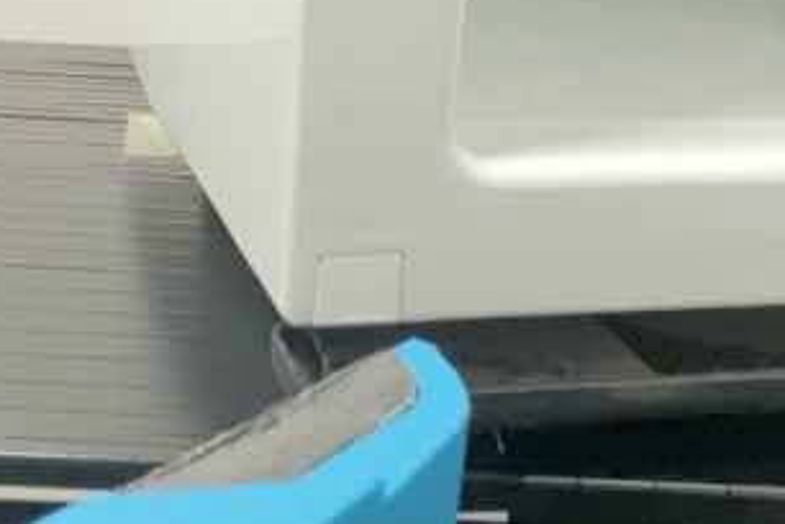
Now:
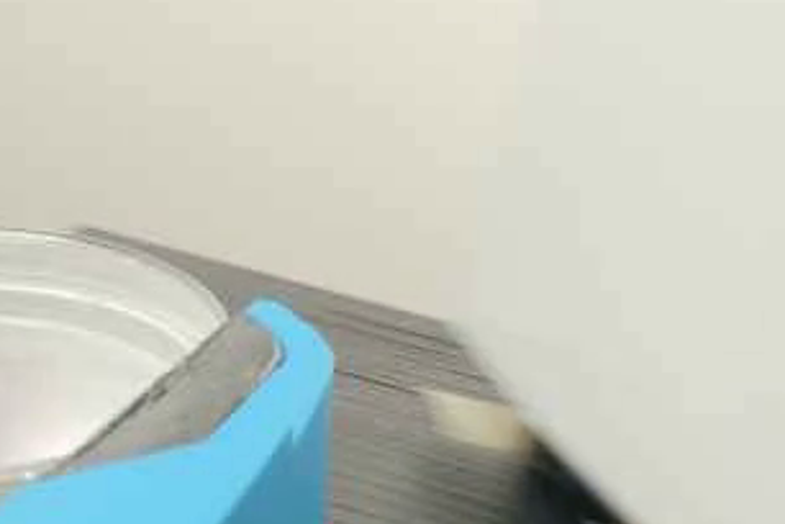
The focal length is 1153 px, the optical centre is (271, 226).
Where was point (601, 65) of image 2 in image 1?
out of view
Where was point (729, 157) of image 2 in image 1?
out of view
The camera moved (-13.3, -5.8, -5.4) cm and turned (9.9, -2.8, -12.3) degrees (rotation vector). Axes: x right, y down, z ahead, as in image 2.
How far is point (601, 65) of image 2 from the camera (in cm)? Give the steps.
In image 1: out of view, so can't triangulate
Depth by eye ≈ 48.8 cm
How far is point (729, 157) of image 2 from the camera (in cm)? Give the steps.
In image 1: out of view, so can't triangulate
Depth by eye ≈ 37.7 cm
